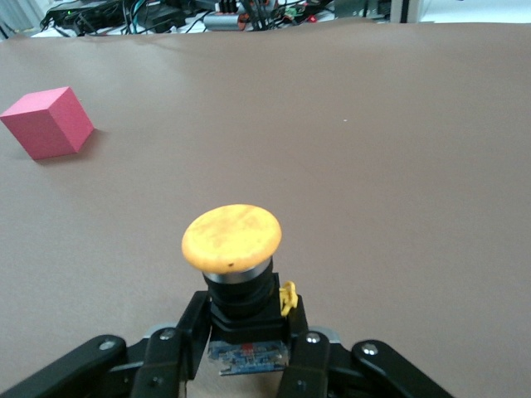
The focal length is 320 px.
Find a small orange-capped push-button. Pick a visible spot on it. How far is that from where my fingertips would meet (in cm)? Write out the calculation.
Where the fingertips would meet: at (247, 324), depth ≈ 16.4 cm
Small orange-capped push-button: at (233, 238), depth ≈ 11.9 cm
Ahead = object depth − fingertip depth = 11.9 − 16.4 = -4.5 cm
Right of the fingertips ≈ -0.2 cm
Down from the fingertips ≈ -4.9 cm
Total distance = √(ahead² + right² + down²) = √((-4.5)² + (-0.2)² + (-4.9)²) = 6.7 cm
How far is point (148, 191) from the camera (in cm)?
30.7
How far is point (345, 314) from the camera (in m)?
0.19
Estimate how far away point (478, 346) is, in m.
0.16
